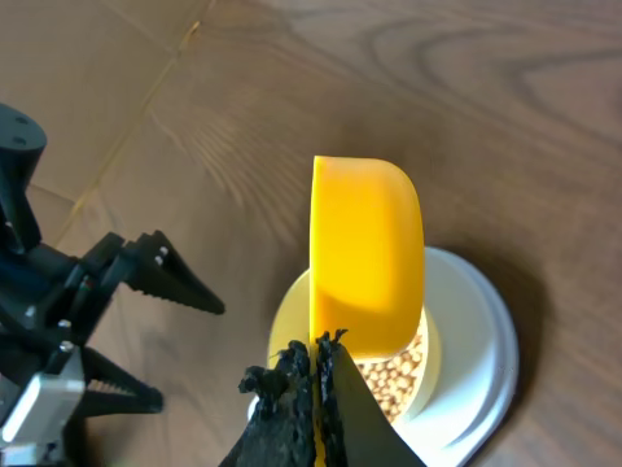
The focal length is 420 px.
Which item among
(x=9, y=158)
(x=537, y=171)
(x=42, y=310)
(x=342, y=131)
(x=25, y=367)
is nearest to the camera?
(x=25, y=367)

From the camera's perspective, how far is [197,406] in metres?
0.442

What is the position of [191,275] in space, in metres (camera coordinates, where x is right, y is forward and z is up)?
(-0.083, 0.288, -0.029)

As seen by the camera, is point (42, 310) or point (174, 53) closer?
point (42, 310)

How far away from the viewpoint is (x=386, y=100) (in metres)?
0.434

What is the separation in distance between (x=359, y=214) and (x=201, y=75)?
2.396 ft

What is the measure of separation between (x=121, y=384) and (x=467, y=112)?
36.4 centimetres

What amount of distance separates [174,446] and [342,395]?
1.462 feet

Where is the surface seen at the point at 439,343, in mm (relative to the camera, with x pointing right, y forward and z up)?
(80, 264, -68)

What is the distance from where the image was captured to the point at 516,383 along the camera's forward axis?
266 millimetres

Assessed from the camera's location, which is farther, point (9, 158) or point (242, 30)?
point (242, 30)

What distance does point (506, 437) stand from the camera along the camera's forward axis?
0.853 feet

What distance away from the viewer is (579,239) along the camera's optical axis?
276mm

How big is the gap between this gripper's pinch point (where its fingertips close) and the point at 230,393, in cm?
35.6

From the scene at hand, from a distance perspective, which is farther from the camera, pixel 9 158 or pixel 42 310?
pixel 42 310

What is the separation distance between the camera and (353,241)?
115mm

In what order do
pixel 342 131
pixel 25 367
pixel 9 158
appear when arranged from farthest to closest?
pixel 342 131
pixel 9 158
pixel 25 367

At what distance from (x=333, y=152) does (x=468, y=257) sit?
0.197 metres

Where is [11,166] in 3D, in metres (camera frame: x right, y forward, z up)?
(-0.170, 0.233, 0.038)

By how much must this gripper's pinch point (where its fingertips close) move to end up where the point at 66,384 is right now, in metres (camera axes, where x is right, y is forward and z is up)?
(-0.124, 0.119, -0.044)

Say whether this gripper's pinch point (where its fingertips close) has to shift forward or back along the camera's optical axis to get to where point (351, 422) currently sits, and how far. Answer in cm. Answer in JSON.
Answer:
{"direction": "back", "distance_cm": 3.1}

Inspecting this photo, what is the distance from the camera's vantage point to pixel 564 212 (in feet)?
0.944

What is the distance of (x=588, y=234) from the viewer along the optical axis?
0.273 meters

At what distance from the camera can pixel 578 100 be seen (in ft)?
1.017

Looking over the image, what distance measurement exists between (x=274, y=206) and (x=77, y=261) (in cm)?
24.3

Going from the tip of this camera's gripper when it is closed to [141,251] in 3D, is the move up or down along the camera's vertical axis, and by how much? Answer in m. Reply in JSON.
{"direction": "up", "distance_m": 0.023}

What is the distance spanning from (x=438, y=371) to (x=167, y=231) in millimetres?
474
